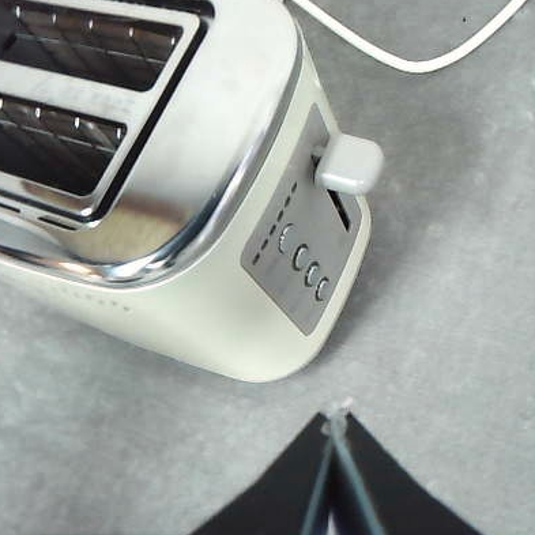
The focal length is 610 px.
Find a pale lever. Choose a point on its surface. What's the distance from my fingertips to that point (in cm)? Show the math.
Where the fingertips would meet: at (346, 454), depth: about 12.3 cm
Pale lever: at (347, 164), depth: about 28.4 cm
Ahead = object depth - fingertip depth = 28.4 - 12.3 = 16.1 cm
Right of the fingertips: about 0.2 cm
Down from the fingertips: about -9.6 cm
Total distance = sqrt(ahead^2 + right^2 + down^2) = sqrt(16.1^2 + 0.2^2 + (-9.6)^2) = 18.7 cm
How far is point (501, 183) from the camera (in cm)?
41.3
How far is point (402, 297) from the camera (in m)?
0.401
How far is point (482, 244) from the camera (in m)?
0.401
